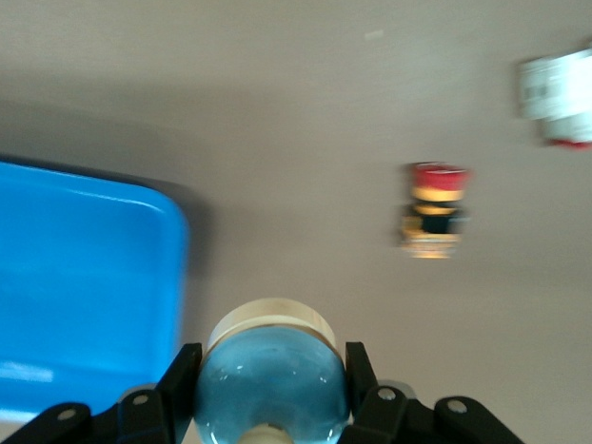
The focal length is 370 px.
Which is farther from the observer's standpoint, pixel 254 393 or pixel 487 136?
pixel 487 136

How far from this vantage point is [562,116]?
0.27 metres

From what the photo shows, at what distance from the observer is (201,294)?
35.2cm

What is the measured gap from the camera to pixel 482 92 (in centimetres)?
29.5

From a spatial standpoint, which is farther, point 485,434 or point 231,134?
point 231,134

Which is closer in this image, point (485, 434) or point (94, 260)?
point (485, 434)

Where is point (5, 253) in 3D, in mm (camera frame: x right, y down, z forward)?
(-263, 28, 331)

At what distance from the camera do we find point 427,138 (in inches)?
12.06

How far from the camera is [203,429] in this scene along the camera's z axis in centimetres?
12.8

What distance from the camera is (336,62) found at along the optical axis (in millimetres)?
285

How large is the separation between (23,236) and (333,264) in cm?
28.0

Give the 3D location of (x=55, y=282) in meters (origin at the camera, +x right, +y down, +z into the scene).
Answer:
(-0.225, 0.057, 0.342)

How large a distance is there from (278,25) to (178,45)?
0.08m

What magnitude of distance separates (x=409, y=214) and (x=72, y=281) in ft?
1.04

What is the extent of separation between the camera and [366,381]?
122mm

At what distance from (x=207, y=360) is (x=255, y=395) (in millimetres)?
24

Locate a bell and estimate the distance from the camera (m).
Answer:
(271,389), 0.120 m

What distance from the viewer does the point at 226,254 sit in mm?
339
